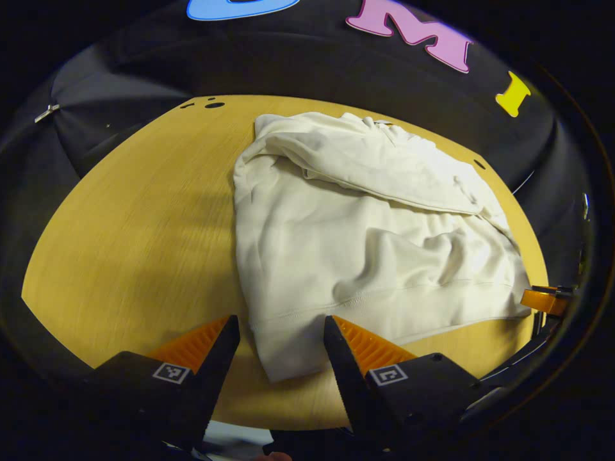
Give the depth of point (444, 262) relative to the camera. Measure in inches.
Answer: I'd say 6.8 inches.
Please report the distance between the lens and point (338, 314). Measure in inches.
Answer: About 5.7 inches.
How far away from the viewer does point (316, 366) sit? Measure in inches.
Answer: That's 4.8 inches.
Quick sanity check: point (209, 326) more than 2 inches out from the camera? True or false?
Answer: true
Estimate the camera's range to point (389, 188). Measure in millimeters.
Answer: It's 237 millimeters away.
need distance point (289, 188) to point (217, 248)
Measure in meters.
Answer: Somewhere around 0.108 meters.
